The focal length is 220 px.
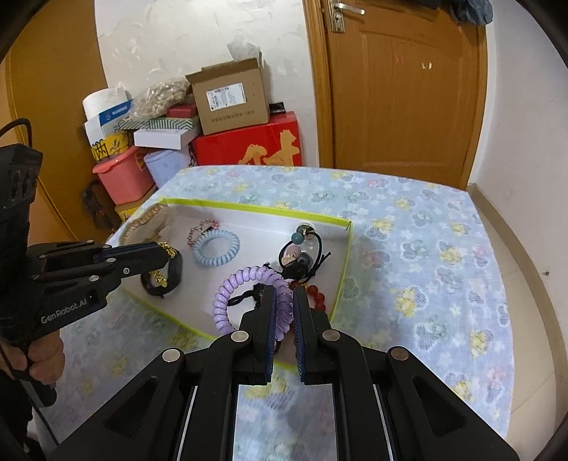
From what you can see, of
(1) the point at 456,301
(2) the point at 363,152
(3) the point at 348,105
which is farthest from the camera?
(2) the point at 363,152

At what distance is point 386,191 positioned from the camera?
0.30 m

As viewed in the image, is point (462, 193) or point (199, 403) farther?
point (462, 193)

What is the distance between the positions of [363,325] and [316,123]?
34.54 inches

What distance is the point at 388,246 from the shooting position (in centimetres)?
22.9

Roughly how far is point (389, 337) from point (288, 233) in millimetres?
157

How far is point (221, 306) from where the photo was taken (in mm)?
128

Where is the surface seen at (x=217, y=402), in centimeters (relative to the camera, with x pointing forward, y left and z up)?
(4.3, 1.7, -4.4)

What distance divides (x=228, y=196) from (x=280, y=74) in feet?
2.23

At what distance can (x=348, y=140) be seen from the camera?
87.3cm

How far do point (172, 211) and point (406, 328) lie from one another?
0.31 metres

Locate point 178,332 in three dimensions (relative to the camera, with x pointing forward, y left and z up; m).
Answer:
(0.181, 0.102, -0.098)

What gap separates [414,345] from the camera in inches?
5.71

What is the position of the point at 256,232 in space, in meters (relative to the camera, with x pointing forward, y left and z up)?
(0.270, 0.034, -0.002)

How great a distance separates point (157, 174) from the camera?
0.72 metres

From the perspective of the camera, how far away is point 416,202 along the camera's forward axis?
27.7 cm

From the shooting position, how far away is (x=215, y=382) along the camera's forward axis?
0.05 metres

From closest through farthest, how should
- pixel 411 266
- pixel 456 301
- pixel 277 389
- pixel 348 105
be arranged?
pixel 277 389 < pixel 456 301 < pixel 411 266 < pixel 348 105

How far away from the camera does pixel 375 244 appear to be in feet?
0.77

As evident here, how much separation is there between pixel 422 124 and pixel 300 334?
3.530 ft

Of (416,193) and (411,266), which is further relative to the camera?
(416,193)

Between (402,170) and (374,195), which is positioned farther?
(402,170)

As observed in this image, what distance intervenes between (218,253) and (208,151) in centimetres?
63.4
